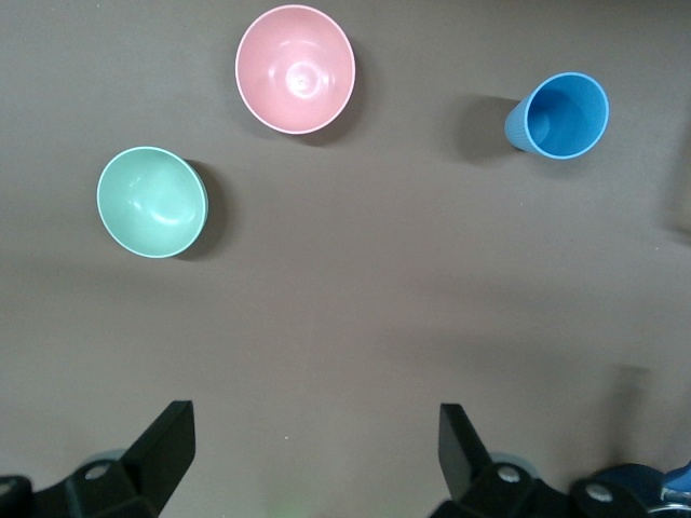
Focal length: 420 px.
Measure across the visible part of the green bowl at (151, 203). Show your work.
Actual span ≈ 13.2 cm
Opposite edges: (102, 174), (201, 230)
Apparent span = sqrt((201 - 102)^2 + (230 - 174)^2) = 114 px
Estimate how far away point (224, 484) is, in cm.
65.1
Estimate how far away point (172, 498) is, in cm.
66.3
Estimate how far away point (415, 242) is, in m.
0.553
